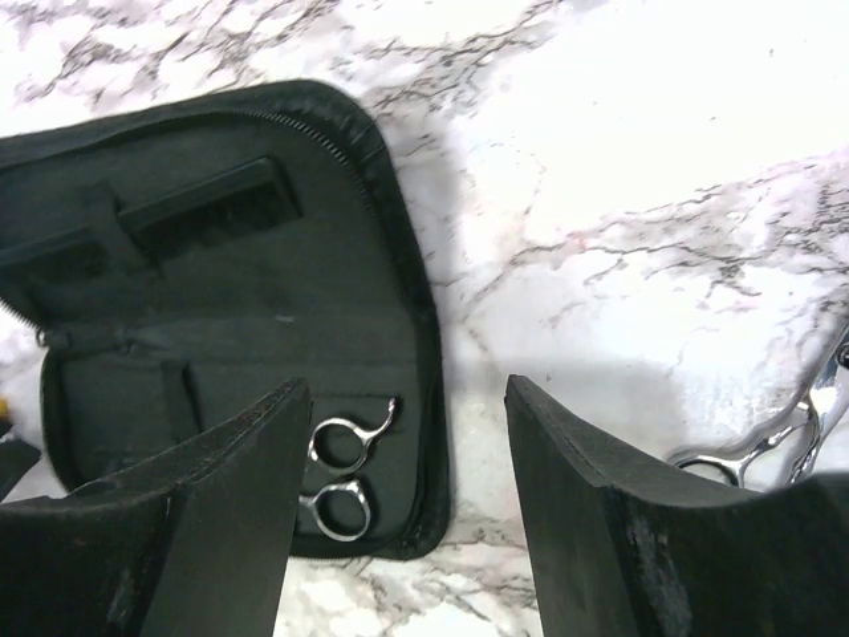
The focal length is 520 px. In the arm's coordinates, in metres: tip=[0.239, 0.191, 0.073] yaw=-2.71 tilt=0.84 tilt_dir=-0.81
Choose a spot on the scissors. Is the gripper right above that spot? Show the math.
Scissors: at (817, 405)
Spot straight below the gripper: (464, 359)
Offset right in the image ≈ 0.118 m
Offset up in the image ≈ -0.010 m
Image right, in the arm's axes = (cos(yaw), sin(yaw)) = (cos(-2.71), sin(-2.71)) = (-0.908, -0.418)
Image up, in the arm's axes = (-sin(yaw), cos(yaw)) = (0.418, -0.908)
Move = offset right * image right + offset up * image up = 0.118 * (-0.908, -0.418) + (-0.010) * (0.418, -0.908) = (-0.111, -0.040) m
New position = tip + move = (0.239, 0.191) + (-0.111, -0.040) = (0.128, 0.151) m
Distance to move = sqrt((-0.111)^2 + (-0.040)^2) = 0.118 m
Lined up (within 0.02 m)? 0.118 >= 0.02, so no
